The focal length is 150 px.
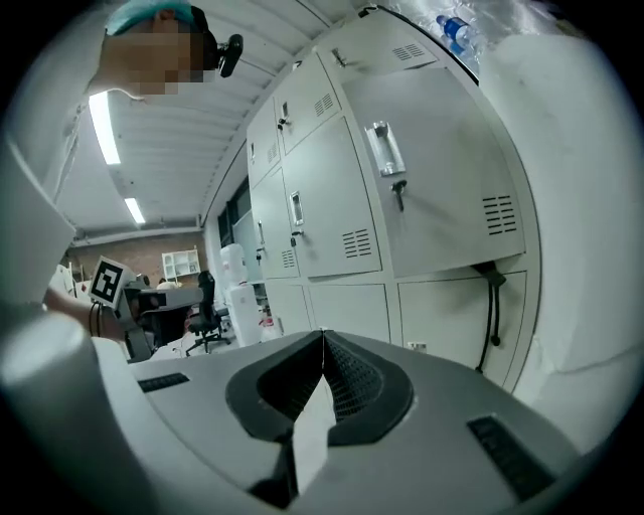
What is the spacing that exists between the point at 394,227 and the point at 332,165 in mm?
261

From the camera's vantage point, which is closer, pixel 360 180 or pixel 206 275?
pixel 360 180

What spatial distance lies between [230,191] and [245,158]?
101.9cm

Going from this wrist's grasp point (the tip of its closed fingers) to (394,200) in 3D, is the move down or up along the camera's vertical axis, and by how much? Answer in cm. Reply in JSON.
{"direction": "up", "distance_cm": 14.2}

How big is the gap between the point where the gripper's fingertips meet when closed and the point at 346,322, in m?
0.339

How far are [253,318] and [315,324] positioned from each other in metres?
1.357

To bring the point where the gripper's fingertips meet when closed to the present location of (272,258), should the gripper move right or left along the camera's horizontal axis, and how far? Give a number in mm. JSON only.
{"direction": "left", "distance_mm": 204}

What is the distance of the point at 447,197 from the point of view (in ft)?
0.614

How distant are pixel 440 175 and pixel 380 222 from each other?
0.491 ft

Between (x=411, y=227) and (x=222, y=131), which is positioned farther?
(x=222, y=131)

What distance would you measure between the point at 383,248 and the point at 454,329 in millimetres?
224

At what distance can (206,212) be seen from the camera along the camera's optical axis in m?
3.180

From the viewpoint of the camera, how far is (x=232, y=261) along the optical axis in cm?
152.8

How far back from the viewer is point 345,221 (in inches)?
14.49

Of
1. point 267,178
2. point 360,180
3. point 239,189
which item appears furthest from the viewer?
point 239,189

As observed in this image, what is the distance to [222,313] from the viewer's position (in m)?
2.187

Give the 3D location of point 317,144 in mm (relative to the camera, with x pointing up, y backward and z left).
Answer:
(333, -389, 14)

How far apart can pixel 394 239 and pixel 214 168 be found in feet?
10.267

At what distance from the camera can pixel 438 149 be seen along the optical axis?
0.595ft

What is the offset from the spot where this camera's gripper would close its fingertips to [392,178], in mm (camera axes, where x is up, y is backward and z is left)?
(179, -108, -120)

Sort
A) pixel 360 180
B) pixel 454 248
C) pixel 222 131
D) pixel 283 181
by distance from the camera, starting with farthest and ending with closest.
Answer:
pixel 222 131, pixel 283 181, pixel 360 180, pixel 454 248

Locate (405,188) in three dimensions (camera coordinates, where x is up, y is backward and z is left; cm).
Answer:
(10.8, -21.0, -12.9)

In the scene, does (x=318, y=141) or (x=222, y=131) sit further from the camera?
(x=222, y=131)

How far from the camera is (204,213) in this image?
3292mm

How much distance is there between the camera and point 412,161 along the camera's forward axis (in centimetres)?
20.1

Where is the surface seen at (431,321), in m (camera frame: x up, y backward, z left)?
(-0.132, -0.262, -0.225)

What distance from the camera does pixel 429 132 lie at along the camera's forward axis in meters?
0.182
